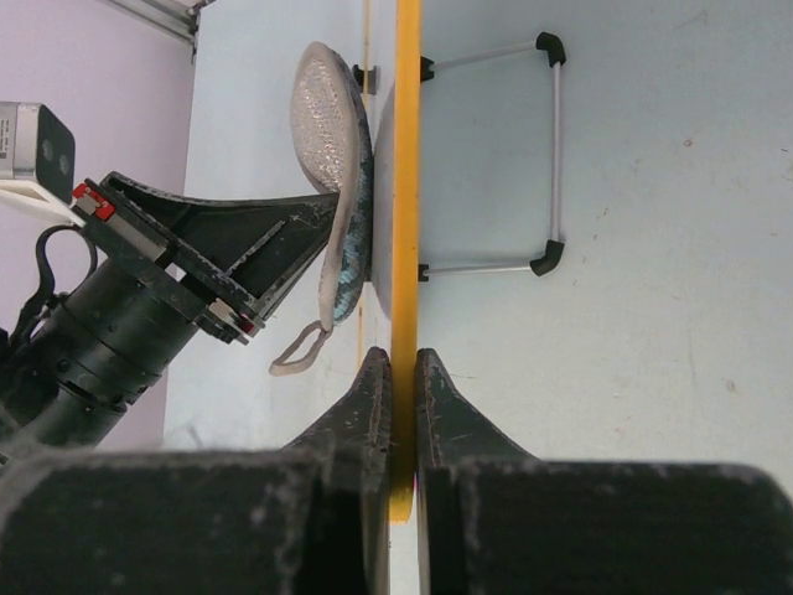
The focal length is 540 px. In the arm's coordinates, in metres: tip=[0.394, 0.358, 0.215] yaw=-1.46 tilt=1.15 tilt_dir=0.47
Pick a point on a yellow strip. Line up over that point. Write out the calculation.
Yellow strip: at (408, 55)
Going straight down, the gripper lands at: (628, 366)
Offset right in the picture ≈ 0.021 m (measured in the arm's xy plane; from this camera angle, the point appears left of the landing spot)
Offset up in the picture ≈ 0.073 m
Picture right, in the arm's axes = (cos(yaw), sin(yaw)) = (cos(-1.46), sin(-1.46)) = (0.111, -0.994)
Picture up, in the arm's axes = (-sin(yaw), cos(yaw)) = (0.994, 0.111)
Move = offset right × picture right + offset up × picture up = 0.021 × (0.111, -0.994) + 0.073 × (0.994, 0.111) = (0.075, -0.013) m
Target = tip + move = (0.394, 0.358) + (0.075, -0.013) = (0.469, 0.345) m
Length of the move = √(0.075² + (-0.013)²) = 0.076 m
Already lined up (within 0.02 m)? 0.076 ≥ 0.02, so no
